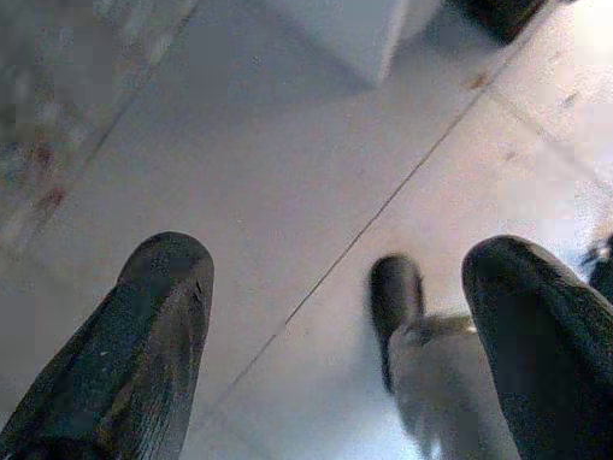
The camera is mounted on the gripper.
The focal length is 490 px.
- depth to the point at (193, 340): 8.7cm
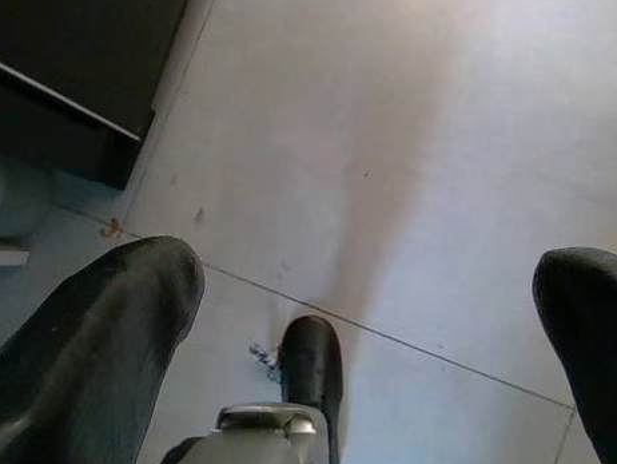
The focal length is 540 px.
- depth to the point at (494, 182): 61.7cm
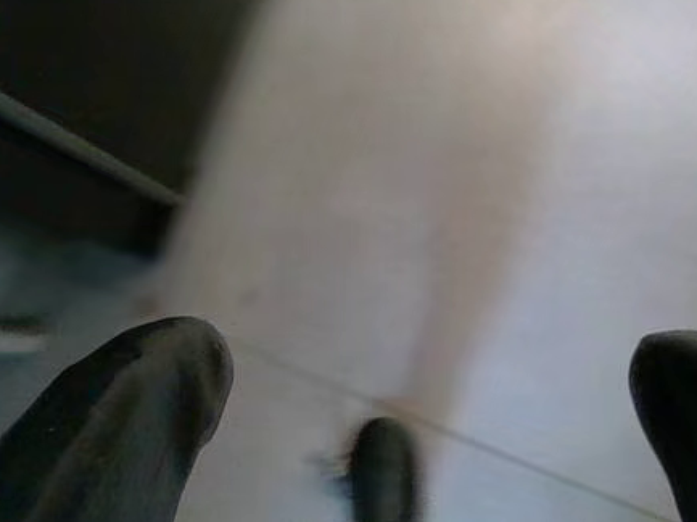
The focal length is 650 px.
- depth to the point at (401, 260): 63.8cm
